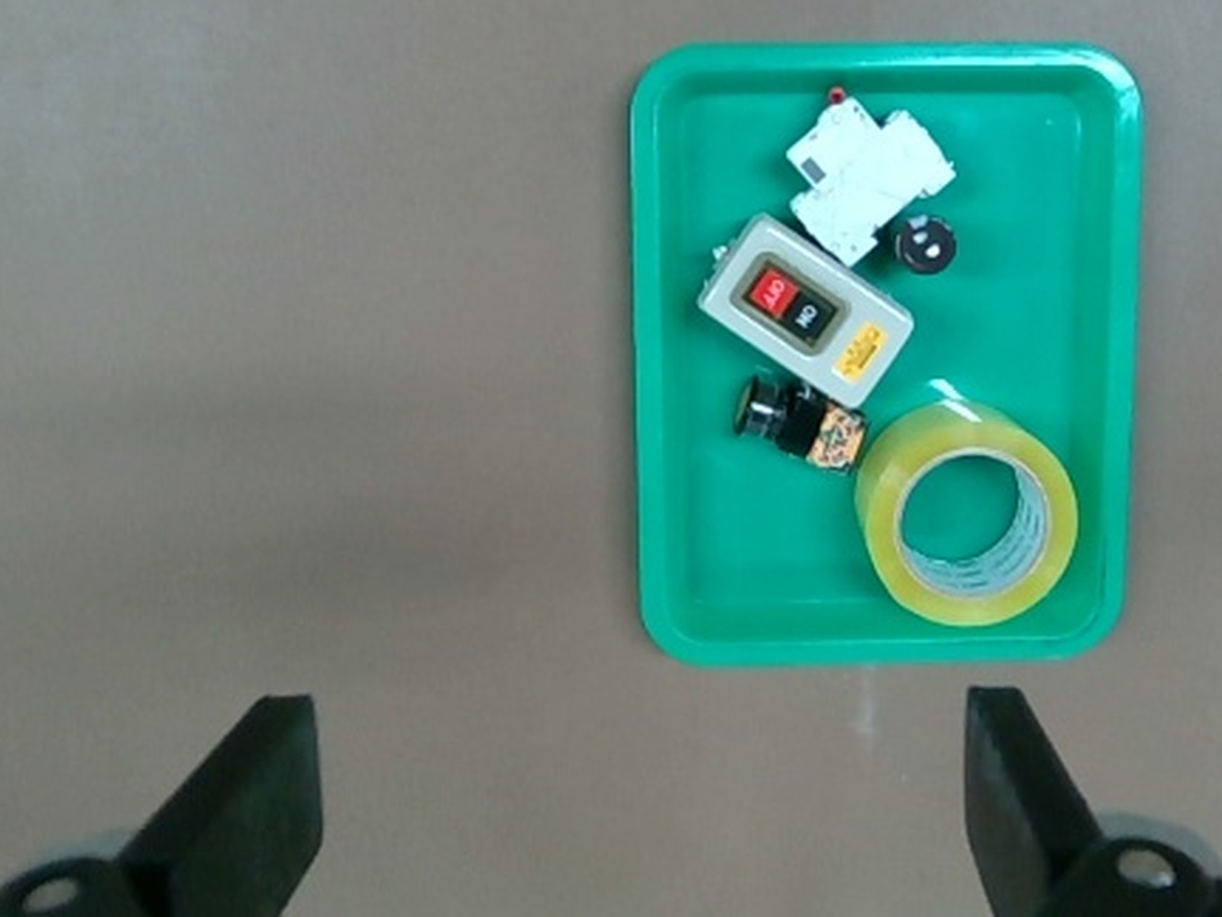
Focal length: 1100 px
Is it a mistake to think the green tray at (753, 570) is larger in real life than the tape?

no

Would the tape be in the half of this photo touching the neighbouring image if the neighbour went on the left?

no

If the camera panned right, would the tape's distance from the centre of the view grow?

no

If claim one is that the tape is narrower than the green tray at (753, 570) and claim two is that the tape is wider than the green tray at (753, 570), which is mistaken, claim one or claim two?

claim two

